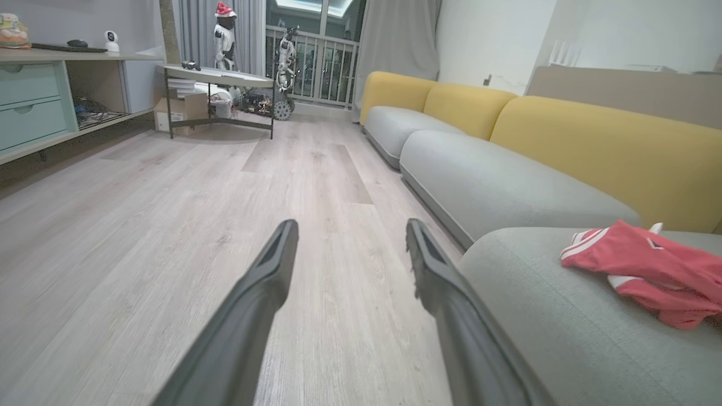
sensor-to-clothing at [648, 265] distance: 38.8 cm
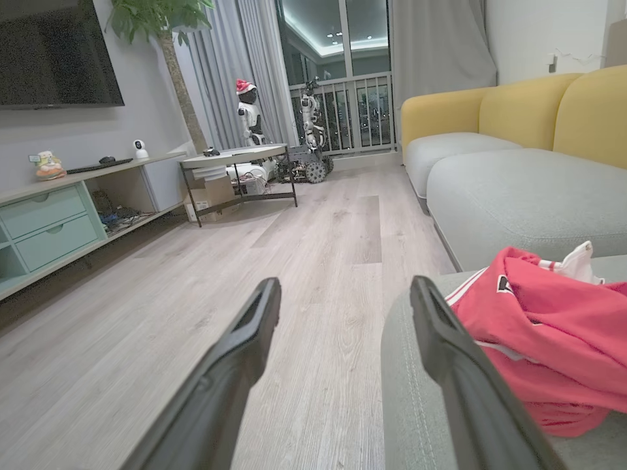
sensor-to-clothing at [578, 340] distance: 23.7 cm
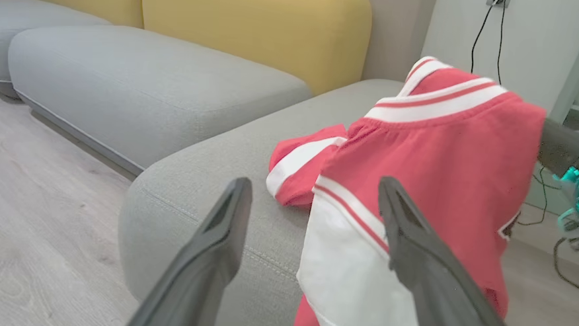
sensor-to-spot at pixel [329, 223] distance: 24.1 cm
